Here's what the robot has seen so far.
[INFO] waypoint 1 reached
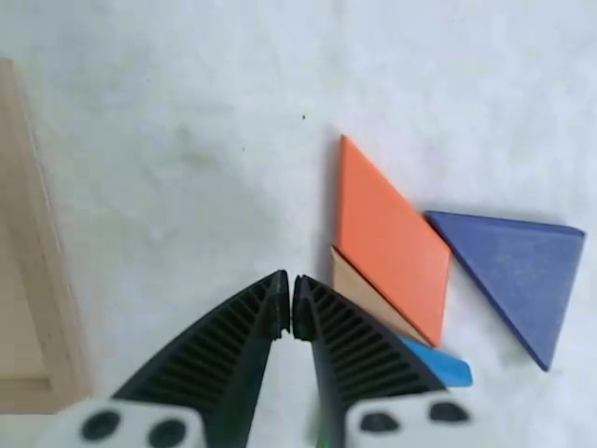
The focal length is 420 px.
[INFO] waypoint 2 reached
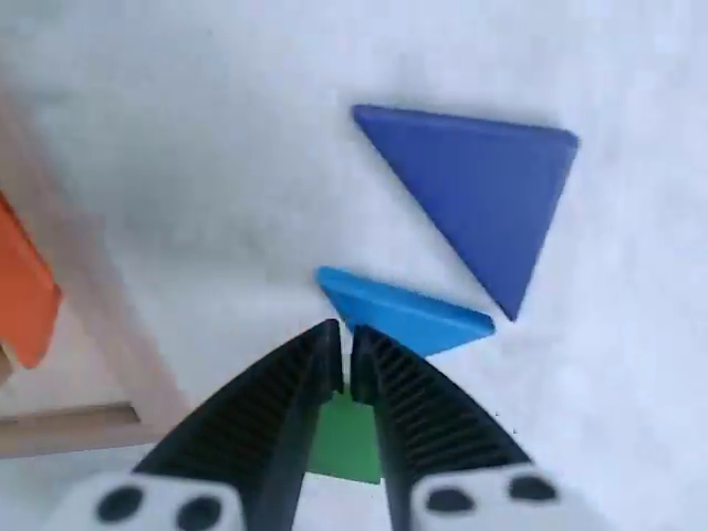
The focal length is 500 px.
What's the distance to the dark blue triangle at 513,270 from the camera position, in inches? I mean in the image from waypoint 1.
I'd say 5.1 inches.
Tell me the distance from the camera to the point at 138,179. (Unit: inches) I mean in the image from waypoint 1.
Roughly 5.2 inches.
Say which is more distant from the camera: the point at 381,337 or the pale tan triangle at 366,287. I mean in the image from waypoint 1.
I think the pale tan triangle at 366,287.
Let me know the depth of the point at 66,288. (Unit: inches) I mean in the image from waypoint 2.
It's about 4.9 inches away.
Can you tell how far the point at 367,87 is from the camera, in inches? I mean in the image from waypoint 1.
Looks like 4.8 inches.
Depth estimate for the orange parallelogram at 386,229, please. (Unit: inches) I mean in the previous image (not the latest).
The orange parallelogram at 386,229 sits about 5.0 inches away.
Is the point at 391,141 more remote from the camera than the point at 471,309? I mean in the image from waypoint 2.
no
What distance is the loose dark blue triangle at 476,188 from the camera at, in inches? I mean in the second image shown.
4.2 inches, roughly.
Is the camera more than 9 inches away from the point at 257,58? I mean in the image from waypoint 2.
no
